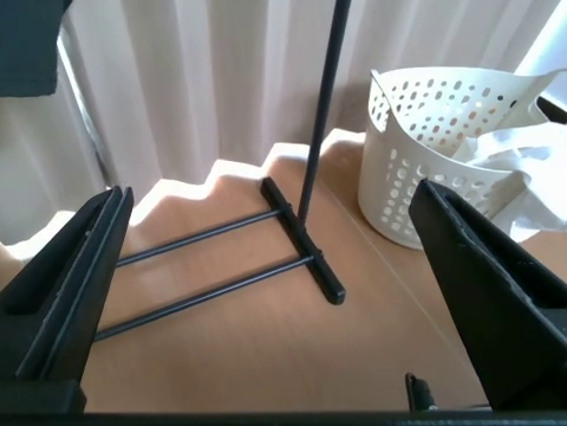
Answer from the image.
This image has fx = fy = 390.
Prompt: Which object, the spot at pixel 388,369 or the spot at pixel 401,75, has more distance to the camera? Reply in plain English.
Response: The spot at pixel 401,75 lies farther out.

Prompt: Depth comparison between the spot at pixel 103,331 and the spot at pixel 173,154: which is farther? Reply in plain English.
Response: That's the spot at pixel 173,154.

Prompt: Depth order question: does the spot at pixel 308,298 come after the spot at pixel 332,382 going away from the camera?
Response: yes

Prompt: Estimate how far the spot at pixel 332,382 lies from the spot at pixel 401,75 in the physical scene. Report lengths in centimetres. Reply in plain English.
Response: Roughly 74.4 centimeters in a straight line.

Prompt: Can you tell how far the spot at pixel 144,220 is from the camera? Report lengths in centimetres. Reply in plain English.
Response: 102.7 centimeters.

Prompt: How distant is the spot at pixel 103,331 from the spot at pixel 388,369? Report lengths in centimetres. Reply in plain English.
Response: 60.1 centimeters

